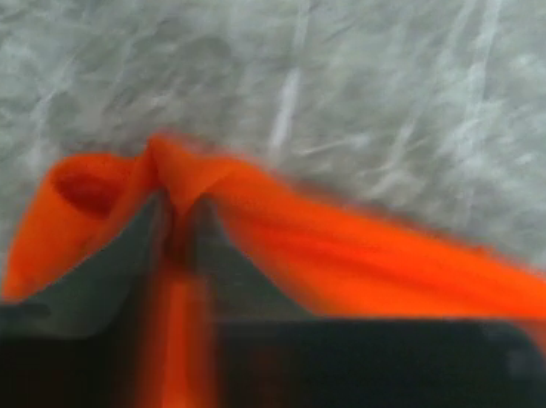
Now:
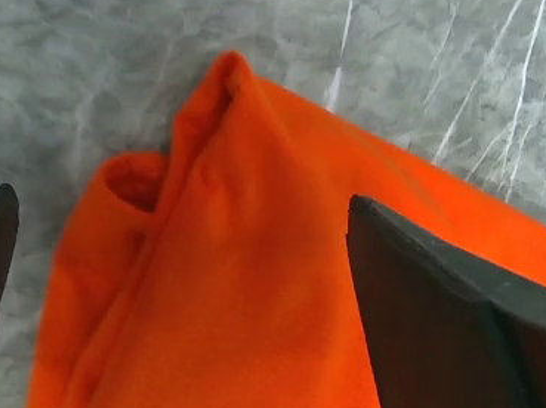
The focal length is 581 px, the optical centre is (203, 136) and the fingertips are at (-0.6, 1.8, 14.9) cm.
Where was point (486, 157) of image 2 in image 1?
[441, 156]
